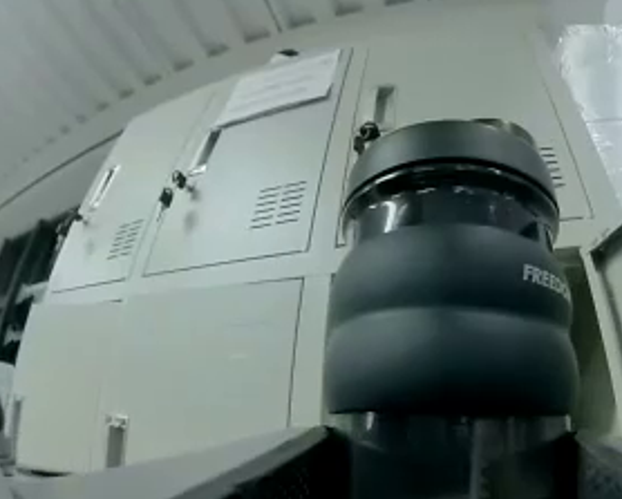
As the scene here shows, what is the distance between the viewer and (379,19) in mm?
1360

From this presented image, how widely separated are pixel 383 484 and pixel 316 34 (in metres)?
1.743

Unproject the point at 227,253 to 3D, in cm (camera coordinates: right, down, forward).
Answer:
(-10.0, 0.5, 42.6)

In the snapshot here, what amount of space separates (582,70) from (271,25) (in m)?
1.538

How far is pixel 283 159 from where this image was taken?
474mm

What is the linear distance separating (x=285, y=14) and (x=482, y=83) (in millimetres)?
1480

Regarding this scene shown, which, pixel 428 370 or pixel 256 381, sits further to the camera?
pixel 256 381

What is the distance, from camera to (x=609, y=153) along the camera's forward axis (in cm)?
33.7

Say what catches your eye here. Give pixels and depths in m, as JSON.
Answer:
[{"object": "black bottle", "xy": [450, 361], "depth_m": 0.081}]

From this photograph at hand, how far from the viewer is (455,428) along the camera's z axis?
76 mm

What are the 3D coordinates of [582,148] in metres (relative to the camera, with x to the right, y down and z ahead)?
(0.287, -0.120, 0.281)

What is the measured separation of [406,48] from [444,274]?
559mm

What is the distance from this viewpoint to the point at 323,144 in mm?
455

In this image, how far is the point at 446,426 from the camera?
0.078m

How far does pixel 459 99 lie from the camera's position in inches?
15.64

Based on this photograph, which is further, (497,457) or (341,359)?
(341,359)

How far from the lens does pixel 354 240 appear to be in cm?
12.0
